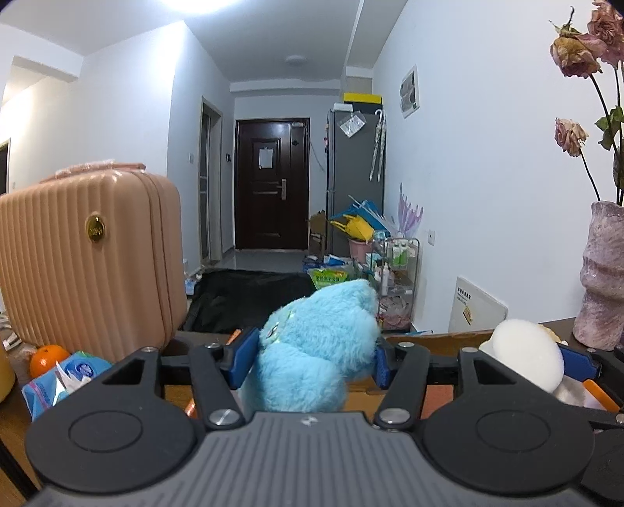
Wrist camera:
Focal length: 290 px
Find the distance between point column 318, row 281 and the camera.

2545 mm.

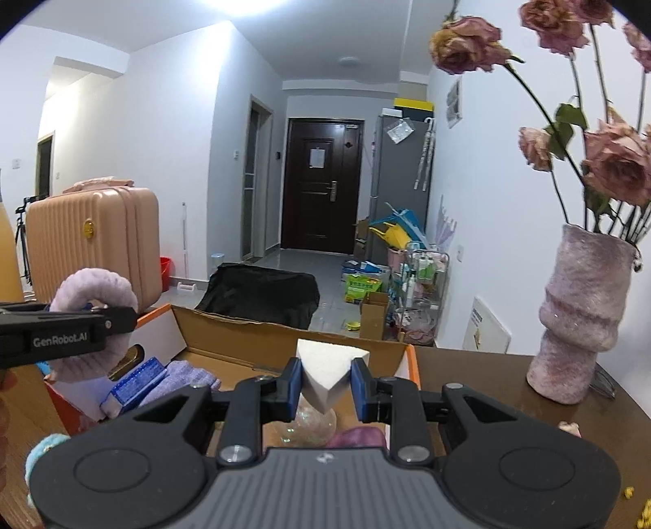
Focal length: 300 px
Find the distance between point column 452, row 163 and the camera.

1875 mm.

